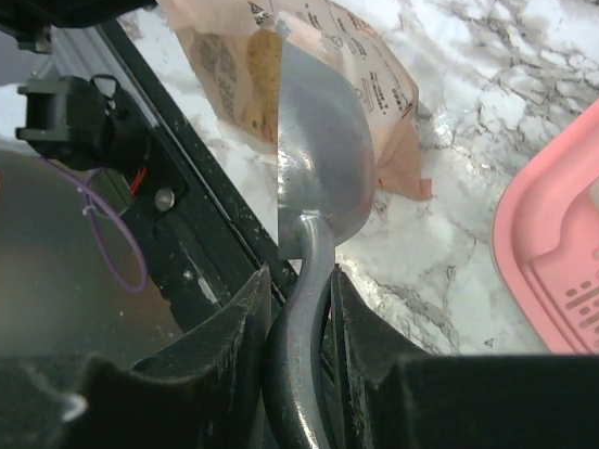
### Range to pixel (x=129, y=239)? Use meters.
approximately 0.560 m

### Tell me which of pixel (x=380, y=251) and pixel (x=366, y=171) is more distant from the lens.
pixel (x=380, y=251)

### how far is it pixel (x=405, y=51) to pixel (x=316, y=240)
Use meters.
approximately 0.350 m

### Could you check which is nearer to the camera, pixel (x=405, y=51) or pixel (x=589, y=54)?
pixel (x=589, y=54)

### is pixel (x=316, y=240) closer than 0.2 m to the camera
yes

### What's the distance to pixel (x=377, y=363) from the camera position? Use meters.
approximately 0.070 m

